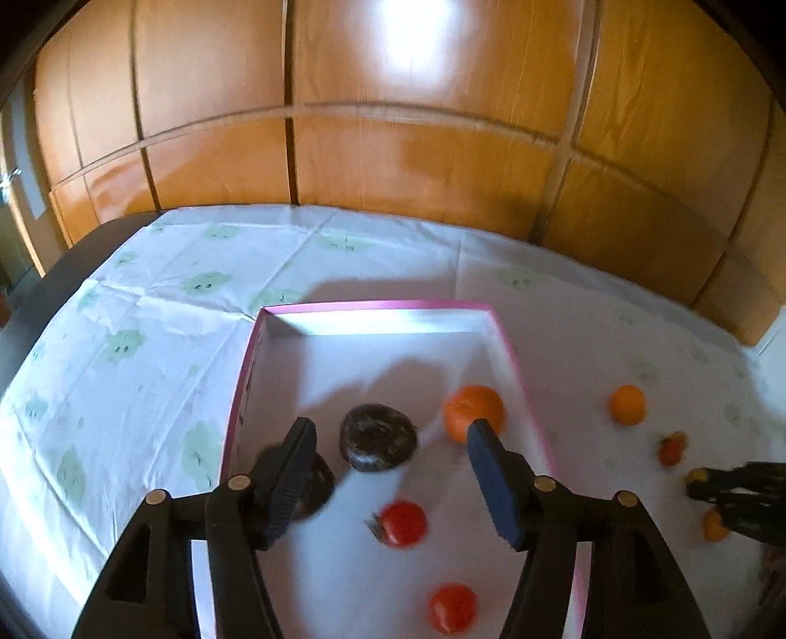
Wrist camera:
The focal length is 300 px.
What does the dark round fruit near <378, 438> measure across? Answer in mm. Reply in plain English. The dark round fruit near <378, 438> is approximately 45 millimetres in width.
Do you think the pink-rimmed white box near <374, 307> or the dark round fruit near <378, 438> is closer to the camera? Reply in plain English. Comparing the pink-rimmed white box near <374, 307> with the dark round fruit near <378, 438>, the nearer to the camera is the dark round fruit.
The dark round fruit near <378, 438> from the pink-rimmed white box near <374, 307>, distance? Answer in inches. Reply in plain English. The vector from the dark round fruit near <378, 438> to the pink-rimmed white box near <374, 307> has a length of 4.2 inches.
